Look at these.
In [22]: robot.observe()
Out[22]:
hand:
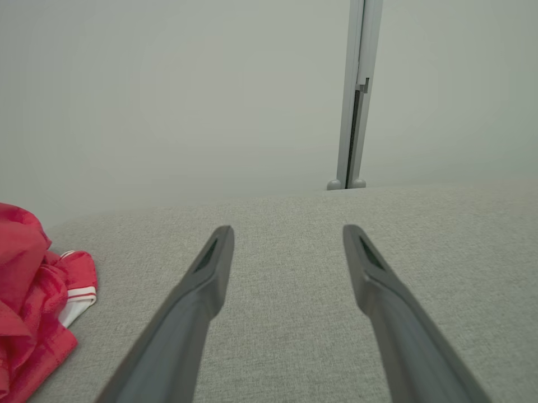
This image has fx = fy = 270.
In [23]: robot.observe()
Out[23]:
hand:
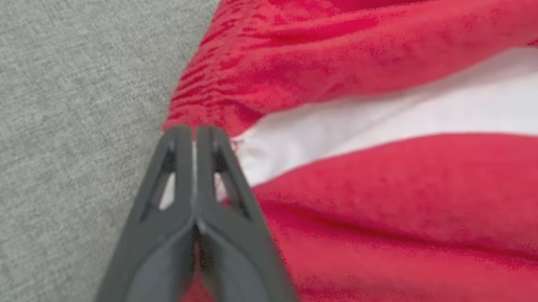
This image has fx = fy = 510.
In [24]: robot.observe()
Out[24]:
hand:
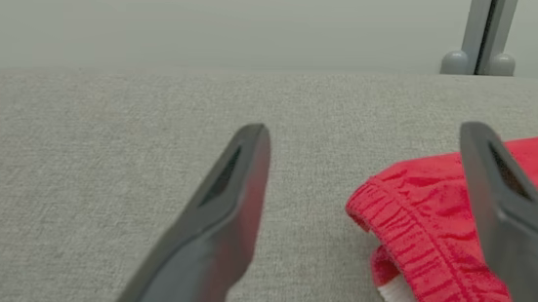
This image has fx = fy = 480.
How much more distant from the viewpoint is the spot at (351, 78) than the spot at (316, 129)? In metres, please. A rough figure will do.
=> approx. 0.07m
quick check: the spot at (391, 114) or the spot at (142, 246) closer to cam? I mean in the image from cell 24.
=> the spot at (142, 246)
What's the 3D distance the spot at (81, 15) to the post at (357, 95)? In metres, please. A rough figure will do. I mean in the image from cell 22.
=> approx. 0.62m
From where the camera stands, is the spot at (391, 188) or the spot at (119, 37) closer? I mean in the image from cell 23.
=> the spot at (391, 188)
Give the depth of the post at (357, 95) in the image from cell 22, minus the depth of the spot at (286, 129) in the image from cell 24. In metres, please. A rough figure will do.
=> 0.39m
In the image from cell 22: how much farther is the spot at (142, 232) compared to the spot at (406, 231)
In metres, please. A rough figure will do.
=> approx. 0.05m
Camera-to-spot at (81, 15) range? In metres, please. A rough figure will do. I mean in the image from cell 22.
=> approx. 0.58m
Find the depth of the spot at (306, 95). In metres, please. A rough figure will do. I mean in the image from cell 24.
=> approx. 0.34m
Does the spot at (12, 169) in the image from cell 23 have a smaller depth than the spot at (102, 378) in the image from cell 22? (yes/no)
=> yes
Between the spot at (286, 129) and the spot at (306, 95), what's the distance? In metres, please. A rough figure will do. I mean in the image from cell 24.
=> approx. 0.05m
